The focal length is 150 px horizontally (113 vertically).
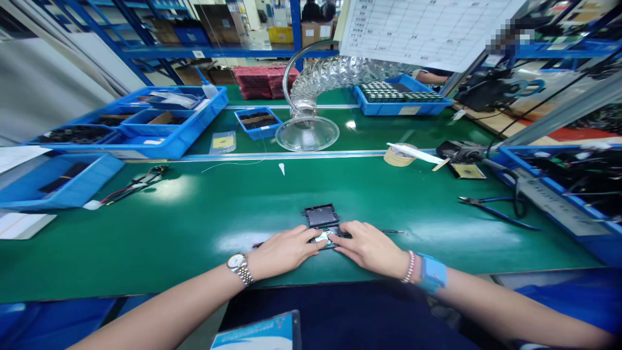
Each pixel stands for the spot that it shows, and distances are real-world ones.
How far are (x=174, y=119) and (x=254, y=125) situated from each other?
305mm

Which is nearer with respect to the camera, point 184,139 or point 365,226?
point 365,226

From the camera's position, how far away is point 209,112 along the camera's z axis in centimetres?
58.1

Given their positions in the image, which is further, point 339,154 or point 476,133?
point 476,133

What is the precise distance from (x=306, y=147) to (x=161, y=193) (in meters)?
0.43

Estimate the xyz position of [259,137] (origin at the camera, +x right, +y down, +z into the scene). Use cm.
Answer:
(-18.9, -17.6, 52.4)

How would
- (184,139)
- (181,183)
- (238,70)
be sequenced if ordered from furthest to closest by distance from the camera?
(238,70) > (184,139) > (181,183)

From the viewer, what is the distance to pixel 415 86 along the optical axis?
814 millimetres

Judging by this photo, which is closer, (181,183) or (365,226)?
(365,226)

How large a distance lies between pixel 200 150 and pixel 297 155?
0.32m

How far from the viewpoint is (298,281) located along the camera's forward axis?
26.4cm

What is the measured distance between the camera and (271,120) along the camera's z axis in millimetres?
572

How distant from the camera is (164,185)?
420 millimetres

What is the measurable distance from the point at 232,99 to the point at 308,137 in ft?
2.27

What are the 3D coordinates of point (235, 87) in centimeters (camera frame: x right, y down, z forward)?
(-45.2, -67.8, 87.5)

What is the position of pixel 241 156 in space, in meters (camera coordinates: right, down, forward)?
(-0.227, -0.082, 0.472)

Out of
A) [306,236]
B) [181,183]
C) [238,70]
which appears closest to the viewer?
[306,236]

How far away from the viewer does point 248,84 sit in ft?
2.40

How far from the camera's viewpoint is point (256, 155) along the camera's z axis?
0.47 meters

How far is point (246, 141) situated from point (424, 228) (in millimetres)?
632

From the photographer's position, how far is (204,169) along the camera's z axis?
44.4 cm

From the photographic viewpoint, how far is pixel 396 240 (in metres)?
0.32

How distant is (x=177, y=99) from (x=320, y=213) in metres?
0.77
